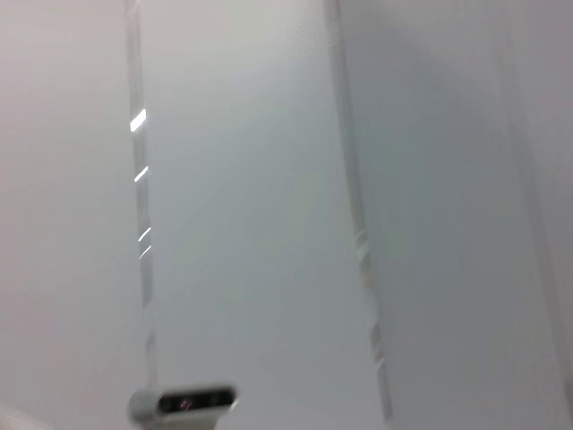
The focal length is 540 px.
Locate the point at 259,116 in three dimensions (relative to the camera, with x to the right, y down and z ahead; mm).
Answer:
(-48, -145, 781)

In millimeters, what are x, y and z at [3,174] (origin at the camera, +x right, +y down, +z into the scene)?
(-358, -52, 678)

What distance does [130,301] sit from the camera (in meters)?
0.687

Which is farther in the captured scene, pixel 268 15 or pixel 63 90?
pixel 268 15

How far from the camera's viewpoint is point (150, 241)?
70.8 cm

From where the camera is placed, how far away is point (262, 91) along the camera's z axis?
790 millimetres

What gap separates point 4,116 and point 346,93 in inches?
18.18

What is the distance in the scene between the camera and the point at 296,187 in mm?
775

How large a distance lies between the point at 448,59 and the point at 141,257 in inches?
18.54

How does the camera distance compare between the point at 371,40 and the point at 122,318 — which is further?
the point at 371,40

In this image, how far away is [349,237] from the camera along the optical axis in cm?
78.0

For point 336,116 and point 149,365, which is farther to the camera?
point 336,116

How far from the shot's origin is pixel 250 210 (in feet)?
2.463

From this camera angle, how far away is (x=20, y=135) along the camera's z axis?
693 mm

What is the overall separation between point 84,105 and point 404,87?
1.407 ft

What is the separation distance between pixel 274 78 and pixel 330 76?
8.9 cm

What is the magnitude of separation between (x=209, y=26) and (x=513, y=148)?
1.477 feet

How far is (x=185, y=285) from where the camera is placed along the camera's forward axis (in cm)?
70.8

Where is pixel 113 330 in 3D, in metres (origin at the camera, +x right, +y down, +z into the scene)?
(-0.222, 0.141, 0.675)

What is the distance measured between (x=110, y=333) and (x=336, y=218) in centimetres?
33.8

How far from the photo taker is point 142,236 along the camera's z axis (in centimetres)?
70.7
